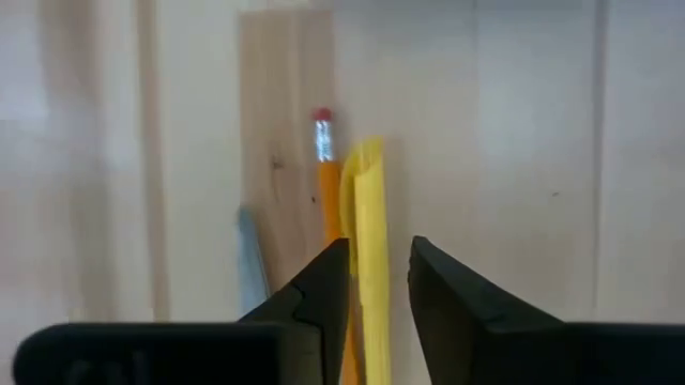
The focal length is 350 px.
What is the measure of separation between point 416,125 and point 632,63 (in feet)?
0.24

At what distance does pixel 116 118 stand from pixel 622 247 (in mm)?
198

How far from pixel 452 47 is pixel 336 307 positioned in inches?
3.94

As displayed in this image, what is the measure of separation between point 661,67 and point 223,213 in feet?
0.54

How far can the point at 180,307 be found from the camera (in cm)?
14.2

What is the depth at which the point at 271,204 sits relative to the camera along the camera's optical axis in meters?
0.14

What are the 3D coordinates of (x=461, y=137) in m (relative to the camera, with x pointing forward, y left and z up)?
(0.125, -0.043, 0.020)

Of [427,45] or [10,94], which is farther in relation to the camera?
[10,94]

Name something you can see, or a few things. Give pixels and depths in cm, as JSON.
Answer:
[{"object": "wooden bench", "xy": [514, 160], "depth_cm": 12.4}, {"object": "red eraser", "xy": [322, 114], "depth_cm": 12.9}, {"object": "thick yellow pencil", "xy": [369, 246], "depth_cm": 12.3}]

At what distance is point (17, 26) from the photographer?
0.464 ft

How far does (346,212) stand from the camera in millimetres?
127

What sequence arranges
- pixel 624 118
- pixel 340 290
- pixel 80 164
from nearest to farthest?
pixel 340 290
pixel 624 118
pixel 80 164

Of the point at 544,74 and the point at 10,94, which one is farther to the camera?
the point at 10,94

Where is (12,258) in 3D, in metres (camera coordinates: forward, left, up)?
(0.149, 0.144, -0.028)

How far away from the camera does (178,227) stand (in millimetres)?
140

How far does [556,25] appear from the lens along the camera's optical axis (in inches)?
4.65

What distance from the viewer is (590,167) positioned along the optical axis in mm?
121

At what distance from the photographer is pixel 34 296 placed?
14.9 centimetres
